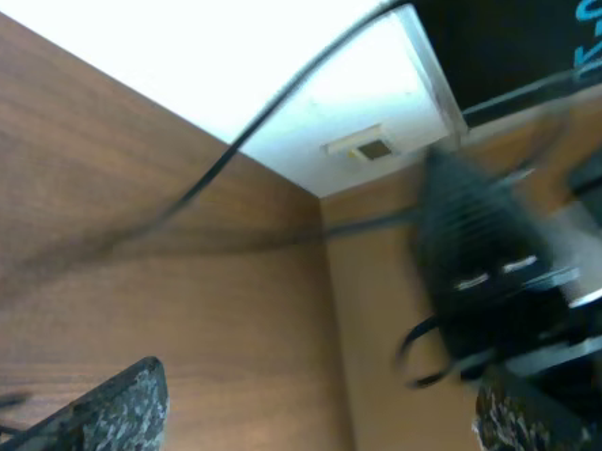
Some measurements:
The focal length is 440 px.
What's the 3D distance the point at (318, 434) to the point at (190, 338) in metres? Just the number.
0.375
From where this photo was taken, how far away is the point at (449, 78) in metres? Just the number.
0.813
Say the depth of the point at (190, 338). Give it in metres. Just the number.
0.627
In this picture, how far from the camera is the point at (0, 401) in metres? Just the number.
0.411
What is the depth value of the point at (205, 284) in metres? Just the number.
0.686
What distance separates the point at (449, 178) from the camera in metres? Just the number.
0.180
